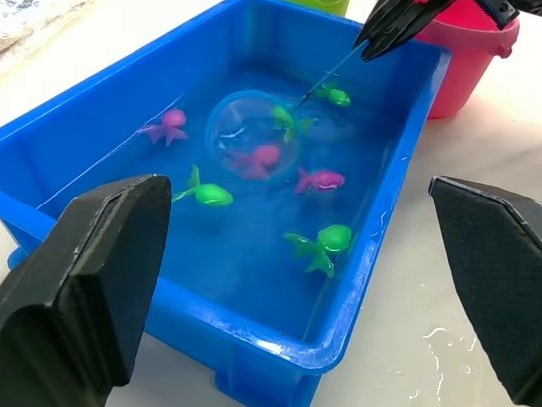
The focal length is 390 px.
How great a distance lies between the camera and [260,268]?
22.4 cm

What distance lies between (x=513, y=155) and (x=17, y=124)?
389mm

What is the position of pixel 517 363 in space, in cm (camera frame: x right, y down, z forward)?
(4.3, 2.8, 6.5)

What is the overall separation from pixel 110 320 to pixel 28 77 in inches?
15.87

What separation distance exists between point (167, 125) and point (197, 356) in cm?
17.0

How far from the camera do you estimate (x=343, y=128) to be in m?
0.33

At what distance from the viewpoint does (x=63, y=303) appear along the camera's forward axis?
0.06 m

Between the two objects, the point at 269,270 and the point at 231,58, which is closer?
the point at 269,270

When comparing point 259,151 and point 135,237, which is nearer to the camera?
point 135,237

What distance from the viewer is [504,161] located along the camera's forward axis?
1.139 ft

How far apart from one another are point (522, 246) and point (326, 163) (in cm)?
23.0

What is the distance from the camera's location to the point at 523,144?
370 mm

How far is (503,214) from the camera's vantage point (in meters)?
0.07

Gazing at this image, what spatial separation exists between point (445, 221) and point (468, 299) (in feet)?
0.07

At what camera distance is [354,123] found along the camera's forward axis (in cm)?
34.1

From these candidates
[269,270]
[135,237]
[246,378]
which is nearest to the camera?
[135,237]

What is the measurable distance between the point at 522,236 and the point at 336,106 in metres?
0.31

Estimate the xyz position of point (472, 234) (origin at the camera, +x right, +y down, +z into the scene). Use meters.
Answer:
(0.042, 0.007, 0.080)

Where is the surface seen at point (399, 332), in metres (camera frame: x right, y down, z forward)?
(0.071, 0.072, 0.214)

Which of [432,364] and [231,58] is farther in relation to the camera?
[231,58]

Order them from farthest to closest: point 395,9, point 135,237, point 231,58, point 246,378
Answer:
point 231,58
point 395,9
point 246,378
point 135,237

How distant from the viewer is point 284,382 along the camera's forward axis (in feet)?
0.52

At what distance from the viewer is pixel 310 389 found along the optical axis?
6.70 inches
